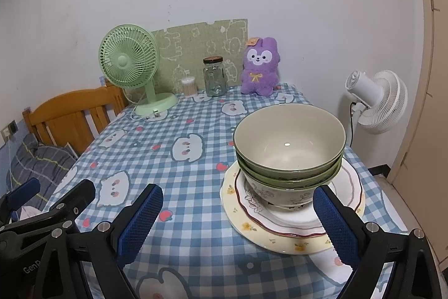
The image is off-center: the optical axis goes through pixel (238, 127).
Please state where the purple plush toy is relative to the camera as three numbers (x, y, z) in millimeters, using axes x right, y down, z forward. (73, -192, 635)
